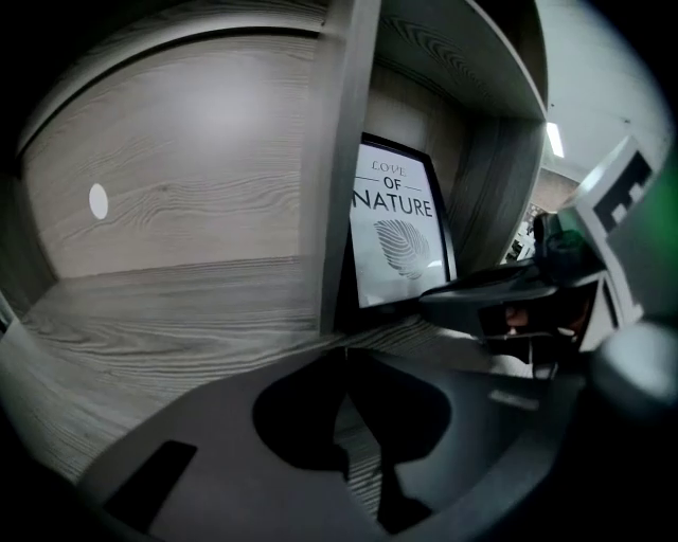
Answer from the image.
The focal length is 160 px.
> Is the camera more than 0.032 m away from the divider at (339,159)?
yep
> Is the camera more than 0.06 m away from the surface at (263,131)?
yep
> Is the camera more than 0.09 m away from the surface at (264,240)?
yep
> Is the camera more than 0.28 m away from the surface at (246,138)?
nope
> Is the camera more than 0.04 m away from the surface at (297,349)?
yep
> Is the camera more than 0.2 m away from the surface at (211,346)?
nope
